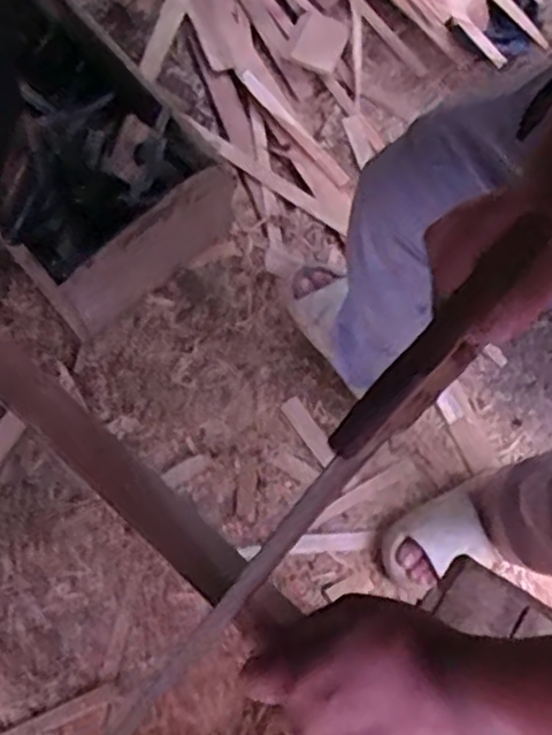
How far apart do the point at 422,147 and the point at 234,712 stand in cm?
80.9

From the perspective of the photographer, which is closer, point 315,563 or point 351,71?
point 315,563

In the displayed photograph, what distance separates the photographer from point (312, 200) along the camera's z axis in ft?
4.449

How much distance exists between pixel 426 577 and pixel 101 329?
66.0 cm

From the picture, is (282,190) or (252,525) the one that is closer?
(252,525)

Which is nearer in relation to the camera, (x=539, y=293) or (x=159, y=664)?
(x=539, y=293)

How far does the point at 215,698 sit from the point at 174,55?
1.108 metres

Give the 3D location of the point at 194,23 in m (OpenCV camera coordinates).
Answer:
(-0.155, -0.658, 1.436)

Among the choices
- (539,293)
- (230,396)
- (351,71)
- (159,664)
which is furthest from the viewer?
(351,71)

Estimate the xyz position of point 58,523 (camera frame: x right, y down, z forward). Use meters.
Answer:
(-0.339, 0.243, 1.186)

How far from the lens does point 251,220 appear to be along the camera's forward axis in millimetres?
1355

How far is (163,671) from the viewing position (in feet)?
3.640

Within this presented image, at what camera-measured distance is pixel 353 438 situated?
0.393 m

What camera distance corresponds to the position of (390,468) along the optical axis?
1.249 meters

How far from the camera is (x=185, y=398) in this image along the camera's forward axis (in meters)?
1.269

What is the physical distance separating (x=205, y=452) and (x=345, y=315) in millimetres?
320

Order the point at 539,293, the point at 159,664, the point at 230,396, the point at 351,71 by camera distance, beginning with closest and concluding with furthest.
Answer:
1. the point at 539,293
2. the point at 159,664
3. the point at 230,396
4. the point at 351,71

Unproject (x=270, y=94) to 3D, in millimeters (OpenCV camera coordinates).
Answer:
(-10, -515, 1425)

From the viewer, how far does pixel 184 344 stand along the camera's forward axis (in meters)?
1.294

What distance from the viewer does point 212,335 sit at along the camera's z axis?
1.304 metres

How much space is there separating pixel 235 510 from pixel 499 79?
2.931 ft

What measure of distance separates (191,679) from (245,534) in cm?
21.8

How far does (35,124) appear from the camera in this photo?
120.0 centimetres
